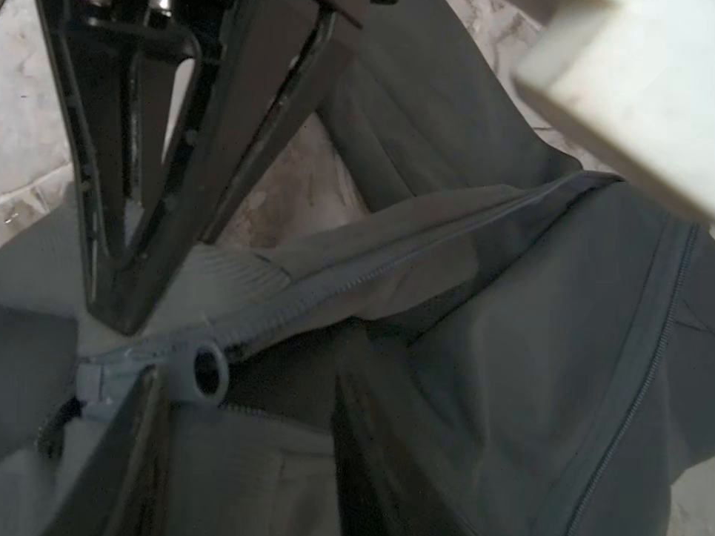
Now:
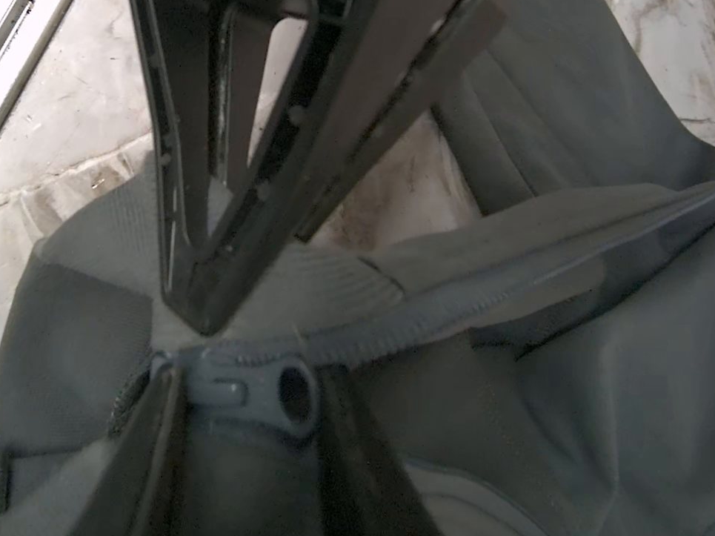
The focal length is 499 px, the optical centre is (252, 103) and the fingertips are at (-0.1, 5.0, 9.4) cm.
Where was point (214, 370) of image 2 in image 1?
[135, 364]
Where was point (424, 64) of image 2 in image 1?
[290, 91]
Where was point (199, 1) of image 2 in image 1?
[109, 48]
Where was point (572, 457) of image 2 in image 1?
[453, 424]
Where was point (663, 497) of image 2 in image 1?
[527, 449]
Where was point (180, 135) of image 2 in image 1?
[97, 164]
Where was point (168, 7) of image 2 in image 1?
[82, 54]
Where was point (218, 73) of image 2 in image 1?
[129, 109]
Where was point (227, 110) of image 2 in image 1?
[138, 141]
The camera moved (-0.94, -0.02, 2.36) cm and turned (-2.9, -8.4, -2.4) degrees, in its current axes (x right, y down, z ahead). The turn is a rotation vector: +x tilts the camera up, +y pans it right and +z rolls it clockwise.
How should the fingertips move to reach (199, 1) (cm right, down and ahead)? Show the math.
Match in image 1: (109, 48)
Lens distortion: small
Without the rotation = (109, 48) rotated by (2.9, 8.4, 2.4) degrees = (188, 20)
Shift in y = 20 - 1 = 19 px
Pixels from centre = 20 - 103 = -83 px
Depth = (focal length * move down - pixels from centre * move ahead) / shift = (499 * (-0.02) - (-83) * 2.36) / 19 = (-9.98 - (-195.88)) / 19 = 185.9 / 19 = 9.8 cm
Right of the camera = (x - centre x) * depth / focal length = (199 - 252) * 9.8 / 499 = -1.0 cm
Down from the camera = (y - centre y) * depth / focal length = (1 - 103) * 9.8 / 499 = -2.0 cm
Offset = (right, down, depth) - fingertips = (-1.0, -2.0, 9.8) - (-0.1, 5.0, 9.4) = (-0.9, -7.0, 0.4) cm
Would the fingertips close on that exact spot? no
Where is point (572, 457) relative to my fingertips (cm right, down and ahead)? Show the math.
Match in image 1: (453, 424)
Lens distortion: small
Without the rotation = (453, 424) rotated by (2.9, 8.4, 2.4) degrees = (522, 420)
Shift in x = 522 - 572 = -50 px
Pixels from centre = 522 - 252 = 270 px
Depth = (focal length * move right - pixels from centre * move ahead) / shift = (499 * (-0.94) - 270 * 2.36) / (-50) = (-469.06 - 637.2) / (-50) = -1106.26 / (-50) = 22.1 cm
Right of the camera ~ 14.2 cm
Down from the camera ~ 14.7 cm
Offset = (right, down, depth) - fingertips = (14.2, 14.7, 22.1) - (-0.1, 5.0, 9.4) = (14.3, 9.7, 12.7) cm
Would the fingertips close on that exact spot? no
